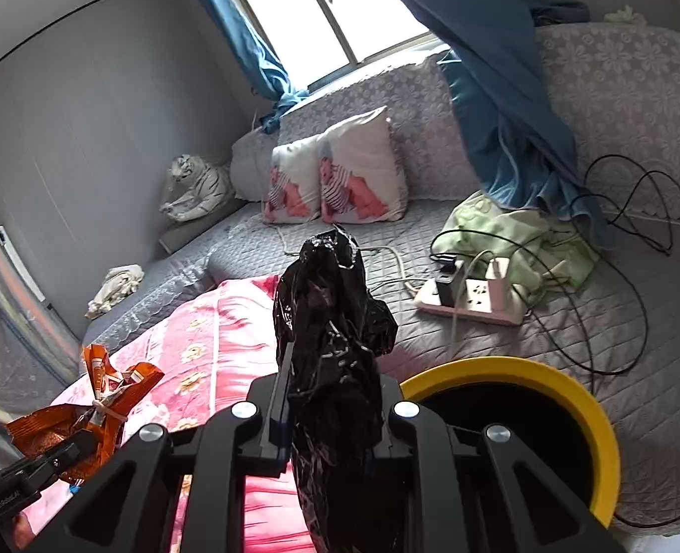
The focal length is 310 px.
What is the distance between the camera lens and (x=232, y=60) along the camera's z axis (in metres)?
1.927

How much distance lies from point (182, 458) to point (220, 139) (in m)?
2.731

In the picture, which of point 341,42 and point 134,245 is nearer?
point 341,42

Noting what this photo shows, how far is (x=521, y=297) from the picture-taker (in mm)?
429

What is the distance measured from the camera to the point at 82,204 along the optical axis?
1.705m

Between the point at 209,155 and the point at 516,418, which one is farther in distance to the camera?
the point at 209,155

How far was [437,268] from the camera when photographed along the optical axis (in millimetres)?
635

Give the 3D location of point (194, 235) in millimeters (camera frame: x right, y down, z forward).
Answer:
(-1056, -296, 2048)

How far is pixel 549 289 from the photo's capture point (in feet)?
1.428

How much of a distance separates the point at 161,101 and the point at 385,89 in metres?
2.047

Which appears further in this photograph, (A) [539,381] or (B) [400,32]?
(B) [400,32]

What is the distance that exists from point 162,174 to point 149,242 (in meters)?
0.564

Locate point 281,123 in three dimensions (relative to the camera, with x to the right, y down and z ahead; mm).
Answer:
(-324, -867, 1560)

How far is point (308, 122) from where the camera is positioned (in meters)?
1.359

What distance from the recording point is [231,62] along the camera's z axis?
195.8cm

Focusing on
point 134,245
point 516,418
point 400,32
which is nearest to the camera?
point 516,418

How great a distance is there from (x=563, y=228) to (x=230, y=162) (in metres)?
2.396

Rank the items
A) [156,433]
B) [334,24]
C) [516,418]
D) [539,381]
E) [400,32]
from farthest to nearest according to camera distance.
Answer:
[334,24], [400,32], [516,418], [539,381], [156,433]

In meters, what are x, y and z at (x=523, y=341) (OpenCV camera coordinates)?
(0.269, 0.095, 0.384)

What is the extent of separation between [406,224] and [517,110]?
0.473 metres

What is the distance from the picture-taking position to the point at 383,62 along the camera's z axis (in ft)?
3.493

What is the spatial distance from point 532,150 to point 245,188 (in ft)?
6.452

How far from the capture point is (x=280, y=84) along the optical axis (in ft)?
5.222
